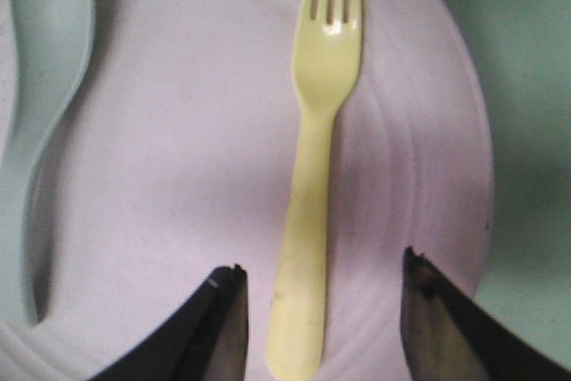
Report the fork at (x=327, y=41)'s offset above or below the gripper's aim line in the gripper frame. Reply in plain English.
The gripper's vertical error to the fork at (x=327, y=41), expressed in its own frame, is 0.05 meters up.
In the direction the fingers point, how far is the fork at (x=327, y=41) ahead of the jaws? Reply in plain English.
The approach-axis offset between the TCP and the fork at (x=327, y=41) is 0.09 meters.
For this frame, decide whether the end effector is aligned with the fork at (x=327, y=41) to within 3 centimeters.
no
